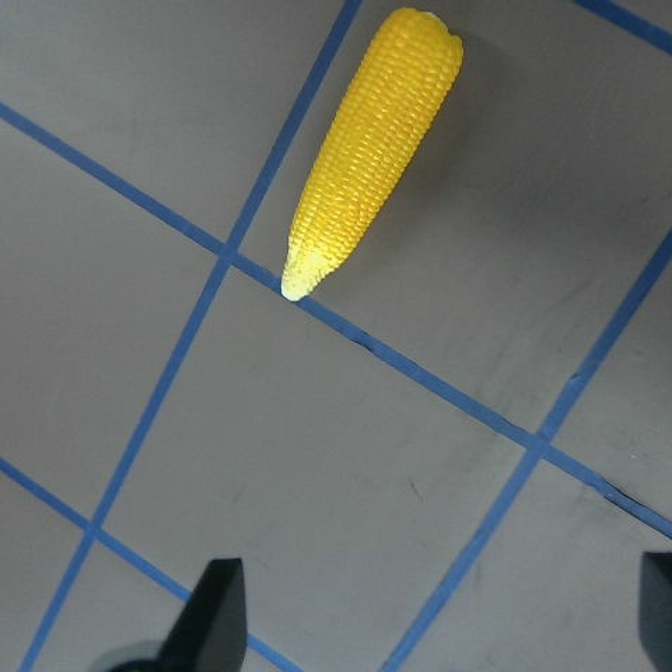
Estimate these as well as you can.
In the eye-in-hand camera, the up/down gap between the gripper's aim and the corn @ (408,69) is 7.2 in up.
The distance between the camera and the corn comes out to 13.9 in.
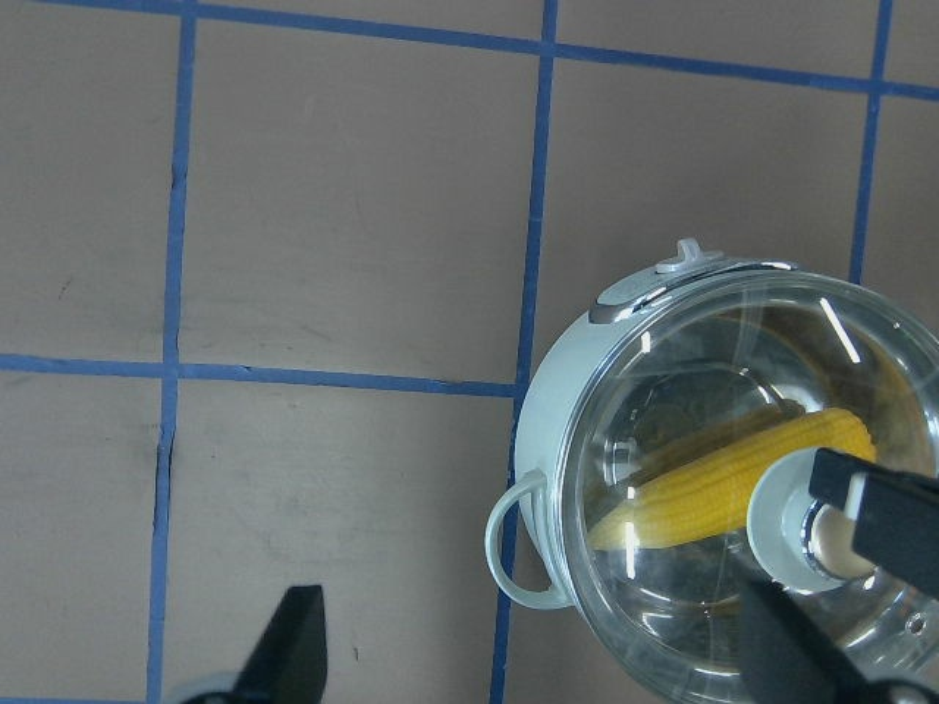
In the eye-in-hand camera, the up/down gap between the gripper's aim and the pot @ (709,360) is 0.9 in up.
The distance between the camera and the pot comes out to 17.3 in.
